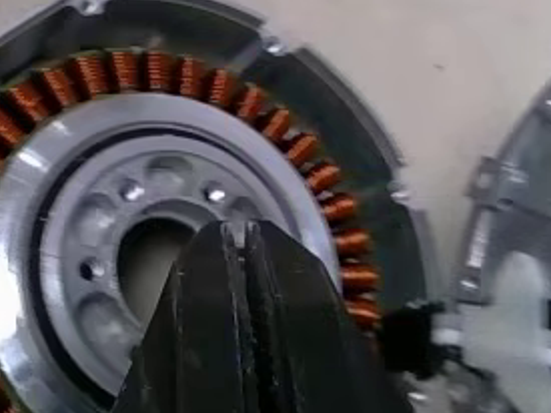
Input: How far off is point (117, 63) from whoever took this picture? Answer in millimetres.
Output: 120
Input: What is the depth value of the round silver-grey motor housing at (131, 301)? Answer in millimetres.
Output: 118
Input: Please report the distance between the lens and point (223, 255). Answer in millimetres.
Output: 90
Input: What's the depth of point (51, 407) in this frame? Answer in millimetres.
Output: 102
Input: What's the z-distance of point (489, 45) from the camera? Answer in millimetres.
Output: 198
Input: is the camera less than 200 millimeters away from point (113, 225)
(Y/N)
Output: Y
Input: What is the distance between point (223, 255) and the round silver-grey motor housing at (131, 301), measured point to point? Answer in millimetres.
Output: 33
